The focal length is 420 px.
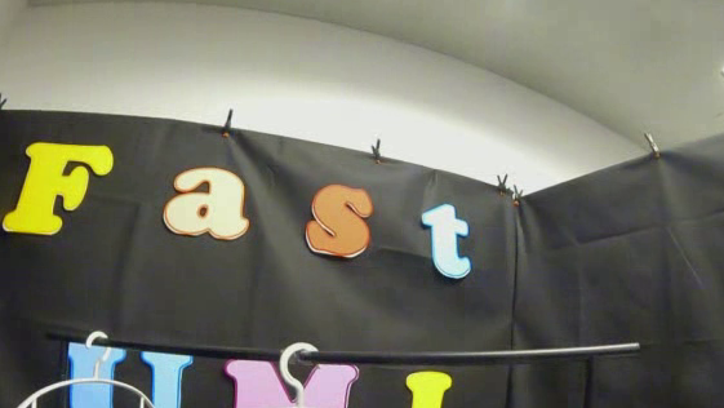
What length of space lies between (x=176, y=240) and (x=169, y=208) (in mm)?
114

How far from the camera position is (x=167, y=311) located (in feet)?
2.93

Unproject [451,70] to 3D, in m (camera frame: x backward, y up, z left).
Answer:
(-2.403, 0.950, -0.562)

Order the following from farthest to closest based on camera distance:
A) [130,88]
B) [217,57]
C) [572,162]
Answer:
[572,162]
[217,57]
[130,88]

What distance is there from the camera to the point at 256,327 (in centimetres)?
95.4

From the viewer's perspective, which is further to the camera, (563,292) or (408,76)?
(408,76)

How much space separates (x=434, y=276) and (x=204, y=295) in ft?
2.20

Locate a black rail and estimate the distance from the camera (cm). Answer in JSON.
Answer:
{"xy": [454, 357], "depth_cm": 41.7}

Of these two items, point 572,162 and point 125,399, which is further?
point 572,162

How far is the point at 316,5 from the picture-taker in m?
2.27

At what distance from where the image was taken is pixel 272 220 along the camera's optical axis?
1.14m

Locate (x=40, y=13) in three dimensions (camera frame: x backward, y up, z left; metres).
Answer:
(-1.847, 1.626, 1.971)

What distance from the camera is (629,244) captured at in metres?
1.01

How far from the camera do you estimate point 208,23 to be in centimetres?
212.2

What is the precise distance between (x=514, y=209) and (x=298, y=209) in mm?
836

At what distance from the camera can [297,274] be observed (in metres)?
1.07

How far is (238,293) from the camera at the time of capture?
0.99 m

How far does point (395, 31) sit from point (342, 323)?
2.12 m
